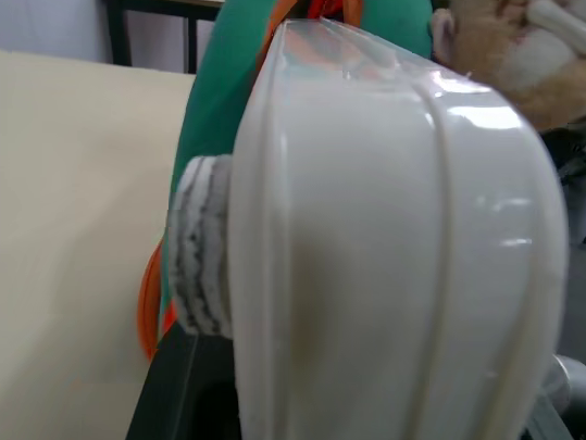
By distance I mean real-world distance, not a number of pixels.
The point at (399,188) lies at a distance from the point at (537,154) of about 0.9 inches.
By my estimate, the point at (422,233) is 2.4 inches from the camera.
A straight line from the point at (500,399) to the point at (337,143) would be 1.8 inches long.
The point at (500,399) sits 2.5 inches from the camera.
